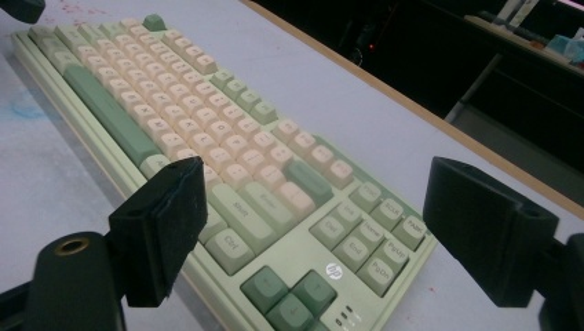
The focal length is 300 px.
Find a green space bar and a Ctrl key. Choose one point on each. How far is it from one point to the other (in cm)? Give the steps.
Green space bar: pixel (138, 148), depth ≈ 19.3 cm
Ctrl key: pixel (230, 251), depth ≈ 15.9 cm
Offset across the image ≈ 8.8 cm
Depth offset = 19.3 - 15.9 = 3.4 cm
Total distance = sqrt(offset across the image^2 + depth offset^2) = sqrt(8.8^2 + 3.4^2) = 9.4 cm
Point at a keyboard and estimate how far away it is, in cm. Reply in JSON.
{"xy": [305, 261], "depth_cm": 17.4}
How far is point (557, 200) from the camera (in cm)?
40.6
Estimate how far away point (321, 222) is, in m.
0.190
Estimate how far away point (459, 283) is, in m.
0.229
